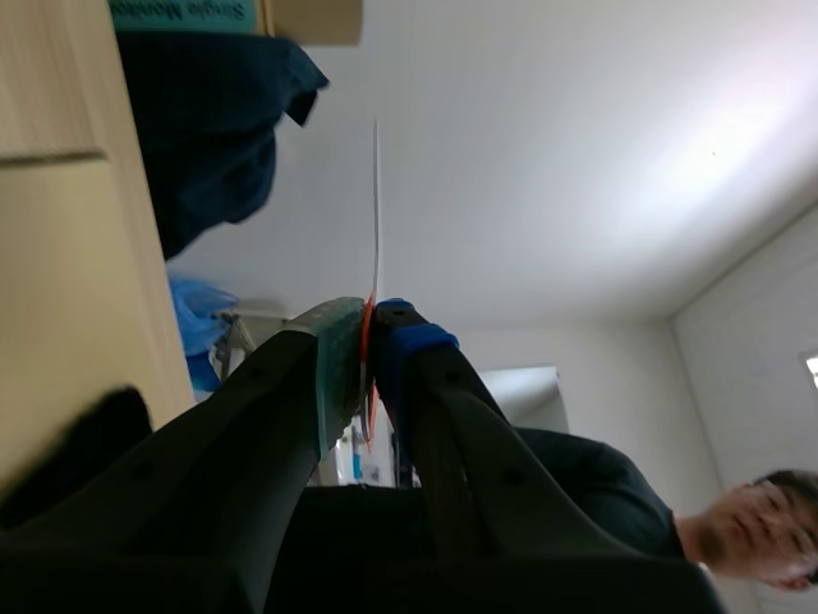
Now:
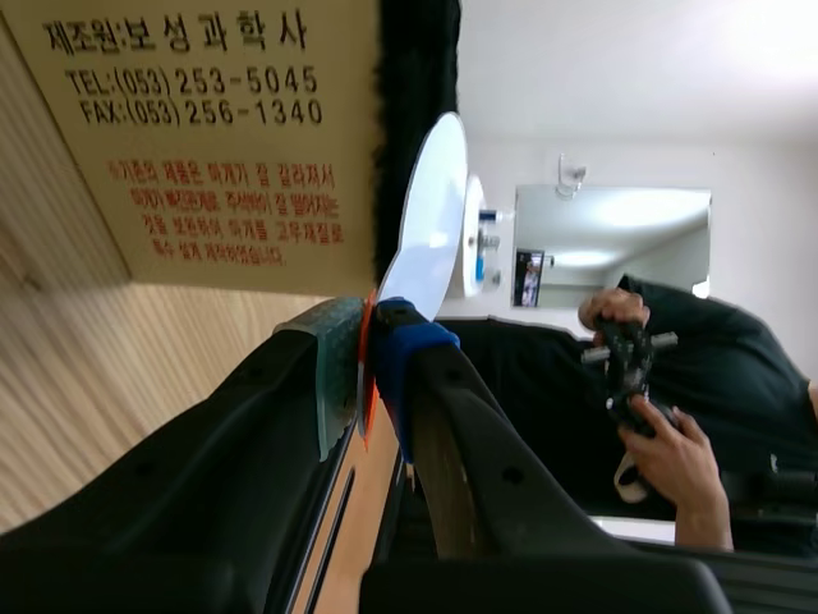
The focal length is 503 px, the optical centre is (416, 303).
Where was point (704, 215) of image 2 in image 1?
[555, 387]
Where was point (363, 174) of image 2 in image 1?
out of view
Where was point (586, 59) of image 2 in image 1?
[424, 269]
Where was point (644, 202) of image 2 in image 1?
[501, 381]
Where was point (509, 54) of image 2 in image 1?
[357, 269]
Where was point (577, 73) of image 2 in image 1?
[419, 280]
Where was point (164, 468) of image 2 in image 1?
on the gripper
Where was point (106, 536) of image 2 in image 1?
on the gripper
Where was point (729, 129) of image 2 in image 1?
[555, 313]
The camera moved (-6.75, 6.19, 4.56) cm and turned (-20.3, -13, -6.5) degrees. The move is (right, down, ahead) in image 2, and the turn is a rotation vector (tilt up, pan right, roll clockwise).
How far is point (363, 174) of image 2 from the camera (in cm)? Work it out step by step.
Match in image 1: out of view, so can't triangulate
Depth by eye ≈ 13.3 cm
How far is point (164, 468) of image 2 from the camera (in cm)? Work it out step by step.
Match in image 1: it moves with the camera, so can't triangulate
Depth by eye ≈ 6.1 cm
